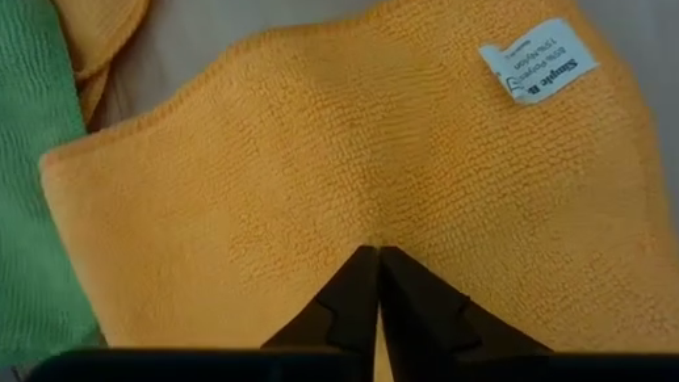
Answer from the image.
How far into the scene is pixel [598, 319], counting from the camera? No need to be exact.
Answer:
about 0.11 m
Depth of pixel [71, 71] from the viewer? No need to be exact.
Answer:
about 0.15 m
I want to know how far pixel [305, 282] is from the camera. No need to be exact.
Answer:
about 0.12 m
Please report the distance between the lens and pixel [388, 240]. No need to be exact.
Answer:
about 0.11 m
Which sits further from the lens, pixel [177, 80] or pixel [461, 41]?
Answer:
pixel [177, 80]
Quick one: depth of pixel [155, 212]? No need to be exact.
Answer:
about 0.14 m
